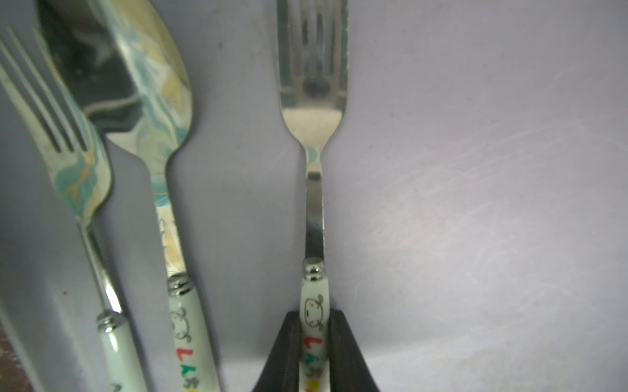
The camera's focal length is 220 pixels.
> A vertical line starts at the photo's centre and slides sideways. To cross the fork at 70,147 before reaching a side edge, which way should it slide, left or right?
left
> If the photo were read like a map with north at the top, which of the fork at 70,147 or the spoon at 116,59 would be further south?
the fork
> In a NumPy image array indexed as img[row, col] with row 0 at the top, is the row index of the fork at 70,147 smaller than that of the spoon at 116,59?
no
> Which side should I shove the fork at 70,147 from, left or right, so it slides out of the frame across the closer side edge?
right
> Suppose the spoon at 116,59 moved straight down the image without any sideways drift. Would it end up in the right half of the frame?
no
